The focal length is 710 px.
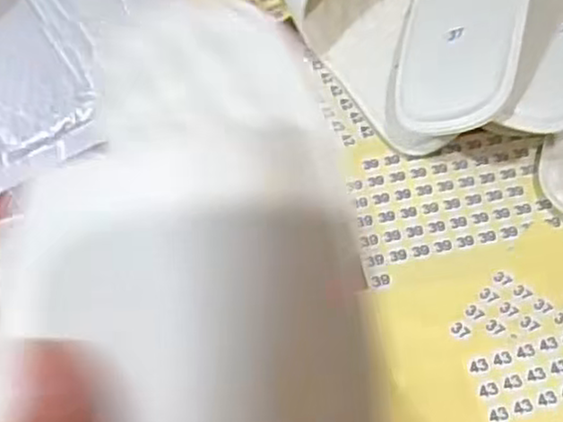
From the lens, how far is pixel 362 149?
1.524 ft

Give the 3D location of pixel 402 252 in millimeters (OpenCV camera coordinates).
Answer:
(72, 25, 418)

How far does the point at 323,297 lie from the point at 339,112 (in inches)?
13.79

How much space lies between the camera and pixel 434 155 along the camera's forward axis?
455 mm

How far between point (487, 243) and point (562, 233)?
4.7cm

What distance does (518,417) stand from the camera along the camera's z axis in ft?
1.16

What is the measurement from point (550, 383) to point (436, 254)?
3.92 inches

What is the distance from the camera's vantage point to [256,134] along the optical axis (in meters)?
0.15

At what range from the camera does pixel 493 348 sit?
1.236 feet

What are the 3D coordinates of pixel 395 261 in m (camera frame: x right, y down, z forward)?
(0.068, 0.030, 0.416)

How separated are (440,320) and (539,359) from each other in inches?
2.28

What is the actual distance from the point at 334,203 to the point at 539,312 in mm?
277

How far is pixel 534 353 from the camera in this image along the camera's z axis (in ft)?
1.22

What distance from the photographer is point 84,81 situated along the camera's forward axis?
503 millimetres

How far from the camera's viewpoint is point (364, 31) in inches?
19.32

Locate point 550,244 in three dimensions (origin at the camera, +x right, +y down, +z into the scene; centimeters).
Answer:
(16.1, 2.0, 40.8)

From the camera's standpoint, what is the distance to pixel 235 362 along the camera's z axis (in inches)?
5.87
